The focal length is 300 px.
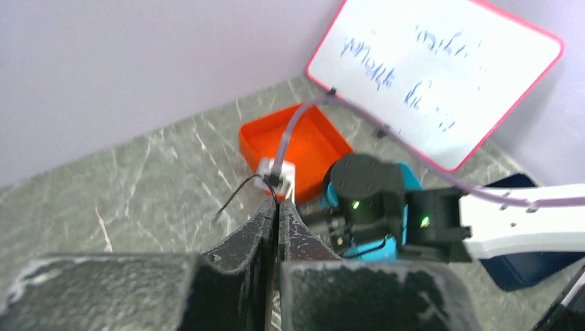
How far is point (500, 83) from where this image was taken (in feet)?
1.846

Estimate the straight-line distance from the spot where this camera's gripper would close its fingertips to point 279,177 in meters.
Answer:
0.189

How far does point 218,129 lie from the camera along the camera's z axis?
65.1 centimetres

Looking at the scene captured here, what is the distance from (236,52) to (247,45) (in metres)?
0.025

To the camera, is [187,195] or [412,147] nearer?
[187,195]

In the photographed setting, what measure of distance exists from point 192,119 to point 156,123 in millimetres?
74

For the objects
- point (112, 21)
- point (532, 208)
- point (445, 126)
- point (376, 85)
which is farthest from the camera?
point (376, 85)

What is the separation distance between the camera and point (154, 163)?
588mm

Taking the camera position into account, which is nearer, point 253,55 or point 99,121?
point 99,121

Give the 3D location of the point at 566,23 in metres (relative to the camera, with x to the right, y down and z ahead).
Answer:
(0.531, -0.277, 0.571)

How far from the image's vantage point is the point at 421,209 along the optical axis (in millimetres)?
333

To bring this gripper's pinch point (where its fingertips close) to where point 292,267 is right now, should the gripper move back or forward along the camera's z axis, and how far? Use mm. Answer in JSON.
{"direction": "back", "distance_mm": 115}

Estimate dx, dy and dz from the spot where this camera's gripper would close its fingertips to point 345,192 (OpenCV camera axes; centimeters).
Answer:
(6.0, 0.8, 14.5)

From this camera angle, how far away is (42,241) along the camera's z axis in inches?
19.05

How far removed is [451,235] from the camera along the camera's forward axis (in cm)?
30.0

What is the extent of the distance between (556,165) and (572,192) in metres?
0.556

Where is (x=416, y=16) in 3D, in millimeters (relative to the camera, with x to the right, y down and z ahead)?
(258, -313, 611)

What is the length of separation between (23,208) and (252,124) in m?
0.426

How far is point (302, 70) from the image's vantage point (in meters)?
0.775

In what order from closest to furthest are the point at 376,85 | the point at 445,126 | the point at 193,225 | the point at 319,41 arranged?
the point at 193,225
the point at 445,126
the point at 376,85
the point at 319,41

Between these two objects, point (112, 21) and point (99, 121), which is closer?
point (112, 21)

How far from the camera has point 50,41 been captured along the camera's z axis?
414 mm

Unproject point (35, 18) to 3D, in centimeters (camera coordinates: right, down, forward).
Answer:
(-33.7, -19.5, 38.8)

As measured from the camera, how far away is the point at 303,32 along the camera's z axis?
2.231 feet

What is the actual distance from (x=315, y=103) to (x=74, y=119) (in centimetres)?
46.1

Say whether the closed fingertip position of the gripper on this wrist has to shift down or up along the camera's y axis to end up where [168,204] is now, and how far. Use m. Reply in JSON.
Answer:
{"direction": "down", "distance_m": 0.051}

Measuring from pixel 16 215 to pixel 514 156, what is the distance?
3.506ft
